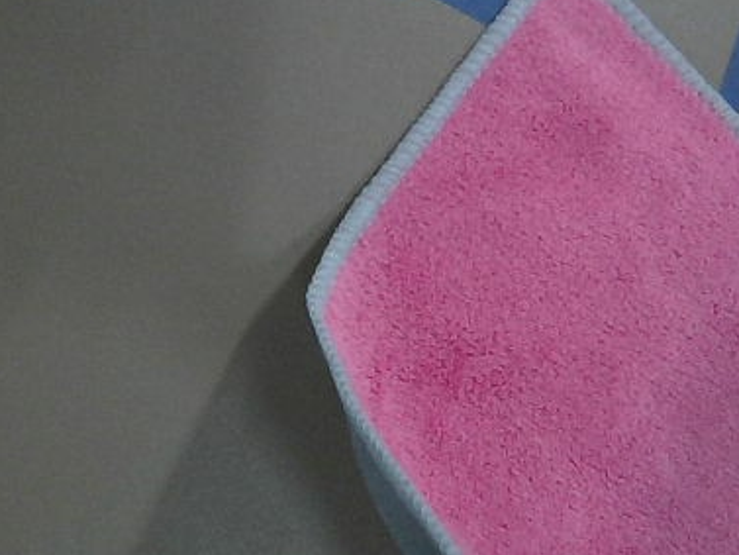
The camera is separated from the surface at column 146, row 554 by 23.2 centimeters.
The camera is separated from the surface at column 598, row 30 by 25.7 centimeters.
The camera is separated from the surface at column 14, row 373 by 21.9 centimeters.
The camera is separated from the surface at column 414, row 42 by 24.1 centimeters.
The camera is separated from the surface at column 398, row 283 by 24.4 centimeters.
